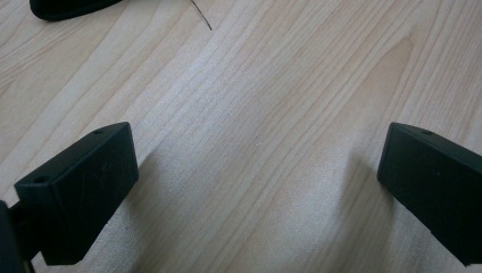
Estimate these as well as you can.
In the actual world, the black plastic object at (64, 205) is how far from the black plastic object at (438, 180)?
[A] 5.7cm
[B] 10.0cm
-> B
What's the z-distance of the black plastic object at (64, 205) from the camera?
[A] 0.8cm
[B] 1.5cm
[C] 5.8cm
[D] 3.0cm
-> C
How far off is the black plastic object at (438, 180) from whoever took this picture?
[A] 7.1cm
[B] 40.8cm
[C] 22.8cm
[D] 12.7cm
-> A
